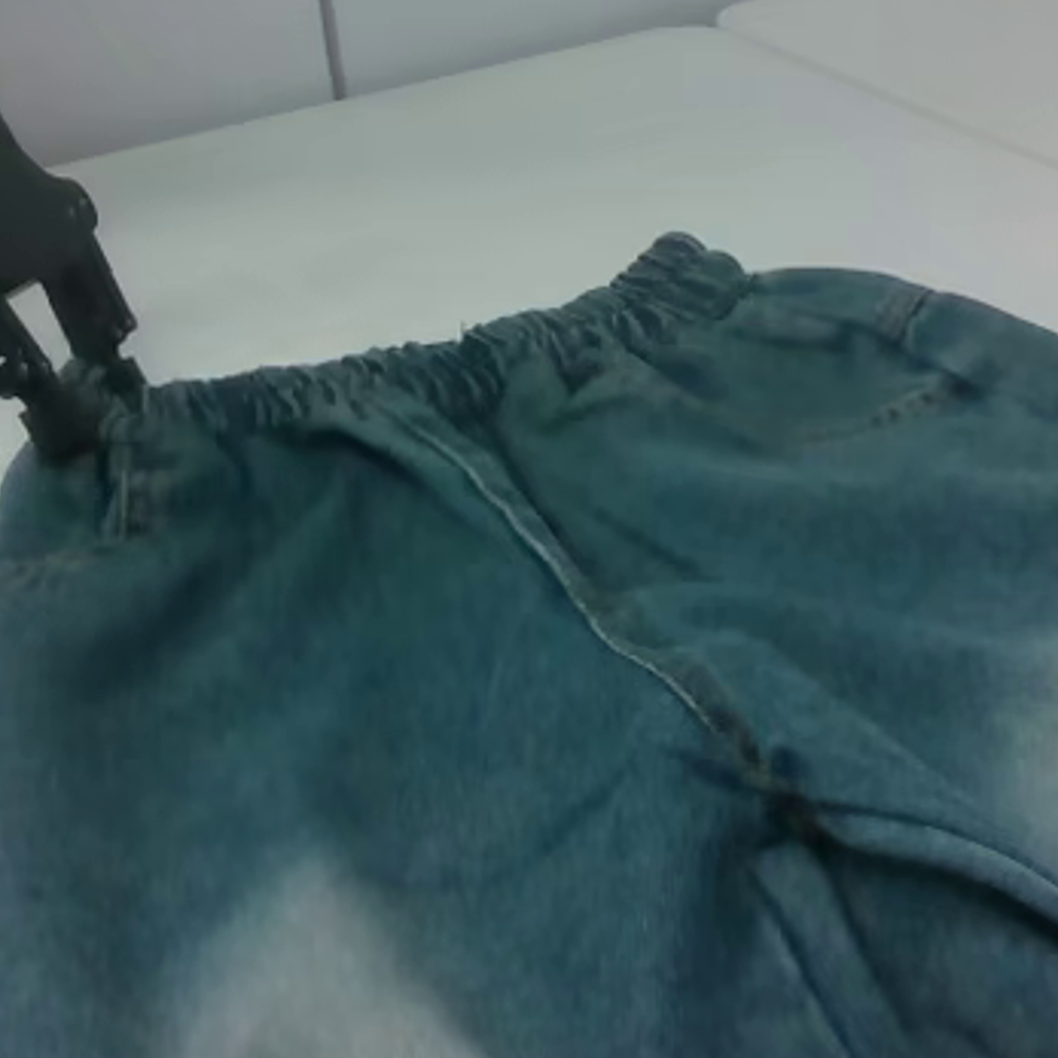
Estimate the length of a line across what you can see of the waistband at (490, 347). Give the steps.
True size ≈ 19.5 cm
Opposite edges: (214, 430), (746, 272)
Size in pixels = sqrt((746 - 214)^2 + (430 - 272)^2) = 555 px
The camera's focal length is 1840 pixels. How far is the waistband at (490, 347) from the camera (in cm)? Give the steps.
Distance from the camera = focal length * true size / size in pixels = 1840 * 19.5 / 555 = 64.6 cm
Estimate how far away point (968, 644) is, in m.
0.454
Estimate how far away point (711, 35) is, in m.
0.951
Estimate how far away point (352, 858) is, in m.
0.415
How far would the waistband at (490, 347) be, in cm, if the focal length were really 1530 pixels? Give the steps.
Distance from the camera = focal length * true size / size in pixels = 1530 * 19.5 / 555 = 53.8 cm
